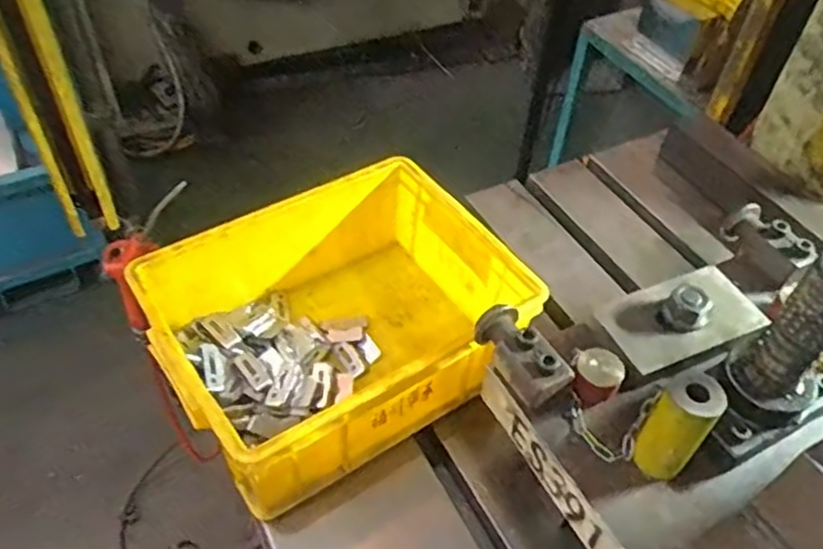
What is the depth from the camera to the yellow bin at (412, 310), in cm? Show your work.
Edge pixels: (187, 419), (492, 233)
Real size parallel to the image plane ≈ 36.8 cm
Apparent size = sqrt((492 - 187)^2 + (419 - 233)^2) = 357 px
Focal length ≈ 690 px
Depth = focal length * real size / apparent size = 690 * 36.8 / 357 = 71.1 cm
